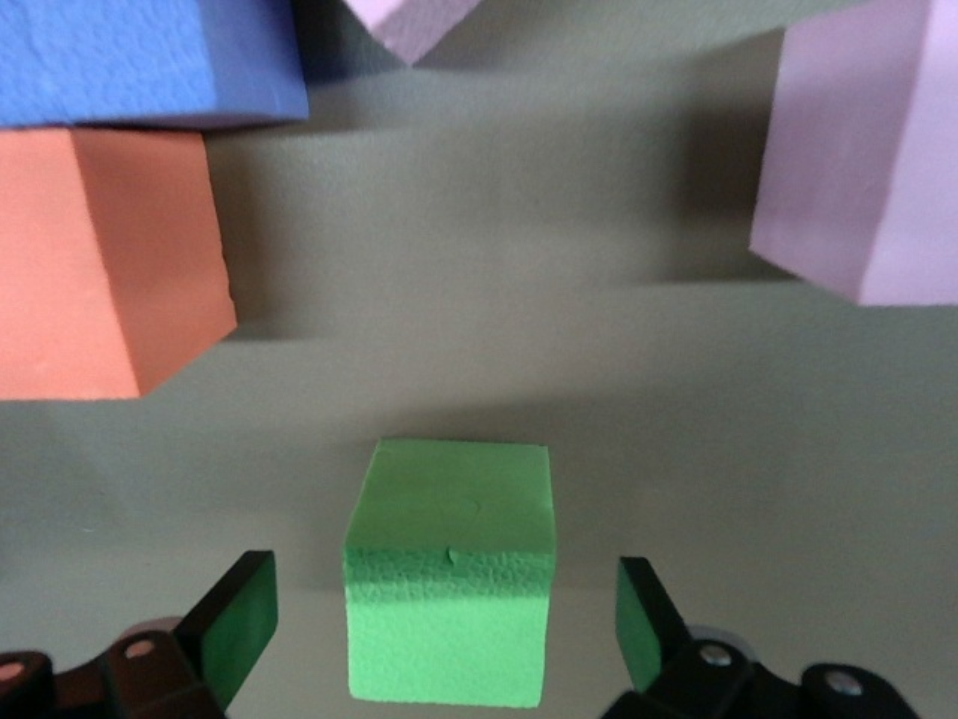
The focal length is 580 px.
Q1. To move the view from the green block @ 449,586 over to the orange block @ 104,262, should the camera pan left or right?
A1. left

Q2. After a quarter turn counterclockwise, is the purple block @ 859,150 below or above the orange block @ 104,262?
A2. above

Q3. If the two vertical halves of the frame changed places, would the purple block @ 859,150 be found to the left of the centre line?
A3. yes

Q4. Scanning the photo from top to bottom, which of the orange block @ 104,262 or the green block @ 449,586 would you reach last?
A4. the green block

